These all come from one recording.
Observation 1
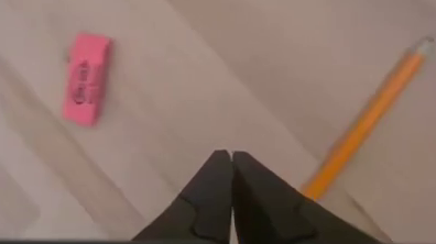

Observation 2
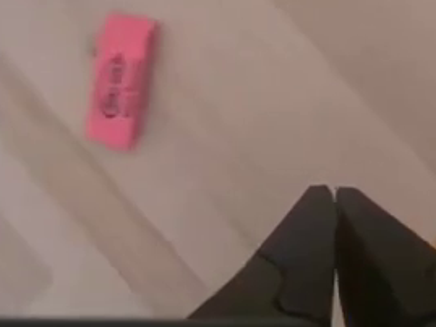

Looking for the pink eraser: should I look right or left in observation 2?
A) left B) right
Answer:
A
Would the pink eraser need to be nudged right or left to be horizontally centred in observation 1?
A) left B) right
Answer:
B
